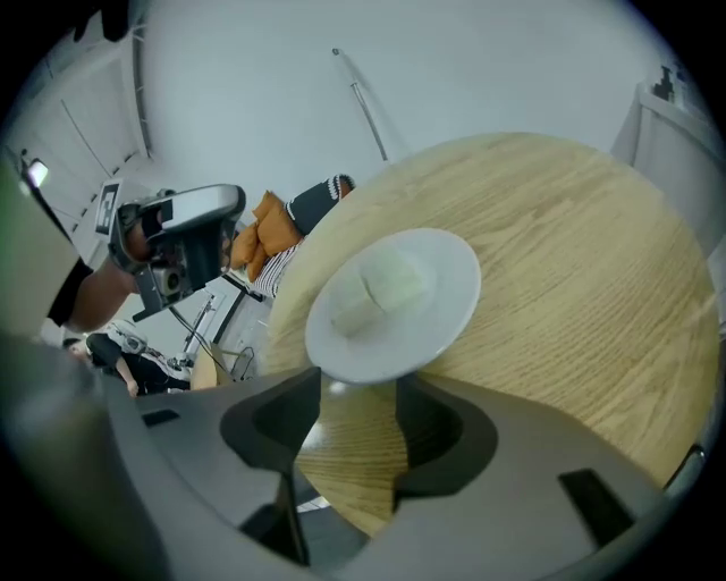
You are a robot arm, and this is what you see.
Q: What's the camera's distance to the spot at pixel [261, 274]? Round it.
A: about 133 centimeters
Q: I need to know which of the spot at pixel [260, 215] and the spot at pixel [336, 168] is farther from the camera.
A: the spot at pixel [260, 215]
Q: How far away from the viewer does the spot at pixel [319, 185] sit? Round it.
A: about 94 centimeters
